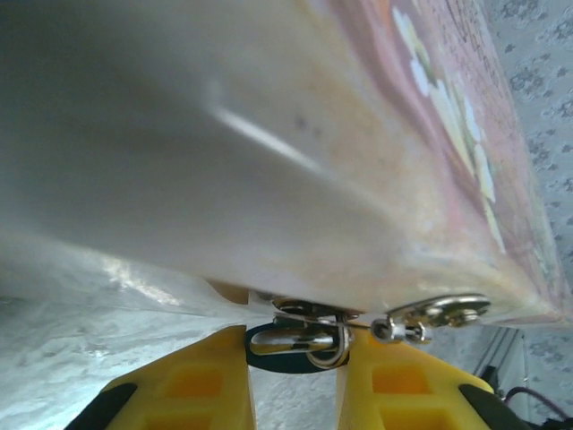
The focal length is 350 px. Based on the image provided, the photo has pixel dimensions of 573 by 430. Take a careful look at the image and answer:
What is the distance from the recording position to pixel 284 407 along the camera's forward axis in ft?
0.61

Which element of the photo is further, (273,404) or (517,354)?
(517,354)

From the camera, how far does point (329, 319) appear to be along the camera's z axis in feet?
0.25

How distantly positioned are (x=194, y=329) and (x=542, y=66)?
2.138ft

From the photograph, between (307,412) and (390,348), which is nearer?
(390,348)

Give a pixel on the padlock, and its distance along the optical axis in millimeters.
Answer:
[261,348], 75 millimeters

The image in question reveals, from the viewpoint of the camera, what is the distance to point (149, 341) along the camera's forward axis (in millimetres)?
134

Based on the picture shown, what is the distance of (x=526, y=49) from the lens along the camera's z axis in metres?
0.55

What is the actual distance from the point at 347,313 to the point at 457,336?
36.1 centimetres

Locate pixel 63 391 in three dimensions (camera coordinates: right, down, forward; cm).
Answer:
(-7.4, 5.7, 11.3)

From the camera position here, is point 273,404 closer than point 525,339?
Yes

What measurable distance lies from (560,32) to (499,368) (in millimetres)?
507

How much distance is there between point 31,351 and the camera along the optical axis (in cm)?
10.7

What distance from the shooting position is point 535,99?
557 mm

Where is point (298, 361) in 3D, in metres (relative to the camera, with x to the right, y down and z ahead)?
(0.002, 0.034, 0.083)

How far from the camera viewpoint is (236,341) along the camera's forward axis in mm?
81

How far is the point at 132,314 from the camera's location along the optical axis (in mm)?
130

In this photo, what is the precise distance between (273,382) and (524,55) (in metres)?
0.64
